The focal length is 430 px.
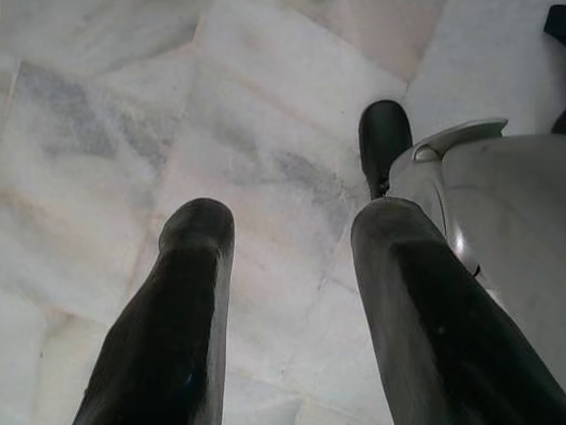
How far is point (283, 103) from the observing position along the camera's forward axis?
585 mm

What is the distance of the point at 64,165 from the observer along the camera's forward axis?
0.620 meters

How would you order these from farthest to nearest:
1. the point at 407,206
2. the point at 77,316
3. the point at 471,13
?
the point at 77,316 > the point at 471,13 > the point at 407,206

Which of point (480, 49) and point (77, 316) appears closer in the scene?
point (480, 49)

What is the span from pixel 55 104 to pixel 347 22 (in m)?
0.428

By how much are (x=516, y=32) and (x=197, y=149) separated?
17.35 inches

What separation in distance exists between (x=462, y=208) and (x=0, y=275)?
705 millimetres

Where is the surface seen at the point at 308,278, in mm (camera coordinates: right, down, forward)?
(36, 97, 636)

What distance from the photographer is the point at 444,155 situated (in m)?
0.282

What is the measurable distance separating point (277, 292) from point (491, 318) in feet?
1.943

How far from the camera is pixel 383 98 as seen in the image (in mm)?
576

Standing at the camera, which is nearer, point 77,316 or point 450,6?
point 450,6

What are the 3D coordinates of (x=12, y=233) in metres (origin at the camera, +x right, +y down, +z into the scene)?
(-0.424, 0.033, 0.649)

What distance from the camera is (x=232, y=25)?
57.1 centimetres

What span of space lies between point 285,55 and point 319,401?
521 mm

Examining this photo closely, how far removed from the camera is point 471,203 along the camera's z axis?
0.229 meters

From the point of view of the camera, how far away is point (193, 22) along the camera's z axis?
573 mm

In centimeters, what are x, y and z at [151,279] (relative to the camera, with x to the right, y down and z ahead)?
(-2.1, 1.1, 6.9)

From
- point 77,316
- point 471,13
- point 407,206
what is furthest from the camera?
point 77,316

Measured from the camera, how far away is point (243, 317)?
0.664 metres

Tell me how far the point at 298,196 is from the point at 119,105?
28.6cm

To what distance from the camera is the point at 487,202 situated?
20.7 cm

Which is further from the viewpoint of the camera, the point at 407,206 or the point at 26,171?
the point at 26,171
